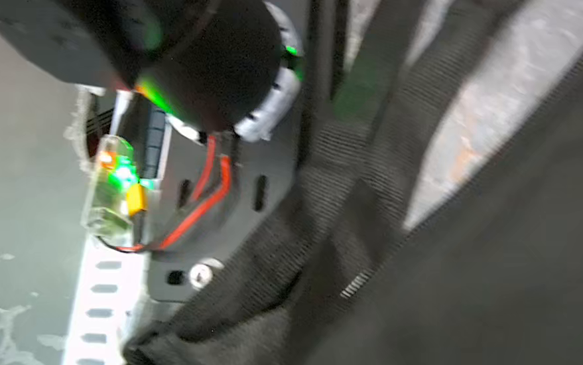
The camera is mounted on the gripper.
> What's the range from the camera to the spot at pixel 578,331?
Approximately 132 millimetres.
> What's the range from the camera to the spot at pixel 117,172?
Approximately 220 millimetres.
> What's the range from the camera to the spot at pixel 272,97?
Approximately 193 millimetres.
> What's the range from the camera to the spot at pixel 268,123?
Approximately 197 millimetres.
> What's the range from the camera to the spot at pixel 499,200?
Approximately 157 millimetres.
> What's the range from the camera to the spot at pixel 262,34?
Approximately 180 millimetres.
